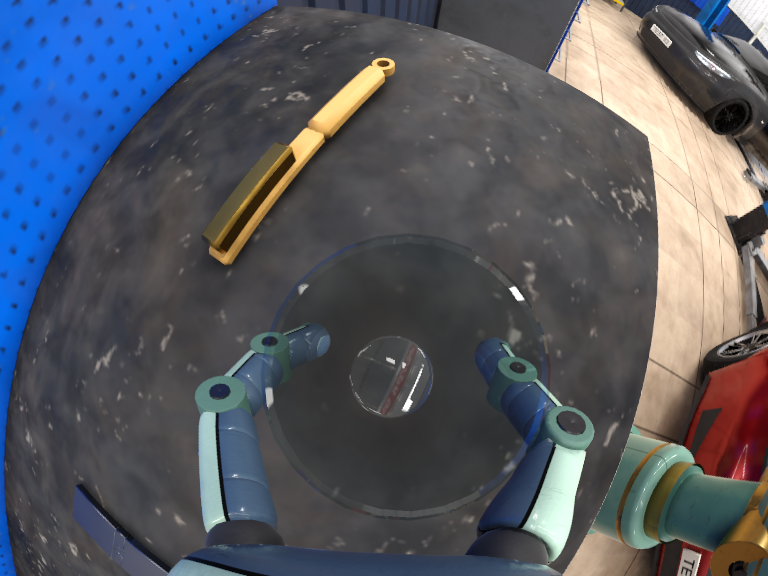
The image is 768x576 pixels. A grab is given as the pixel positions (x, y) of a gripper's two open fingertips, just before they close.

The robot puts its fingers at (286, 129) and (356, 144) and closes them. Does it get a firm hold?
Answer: Yes

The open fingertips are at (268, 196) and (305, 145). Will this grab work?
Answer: No

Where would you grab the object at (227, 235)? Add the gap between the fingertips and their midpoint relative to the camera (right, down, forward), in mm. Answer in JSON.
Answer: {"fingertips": [[295, 133], [335, 149]], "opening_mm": 45, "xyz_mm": [-60, -128, 243]}

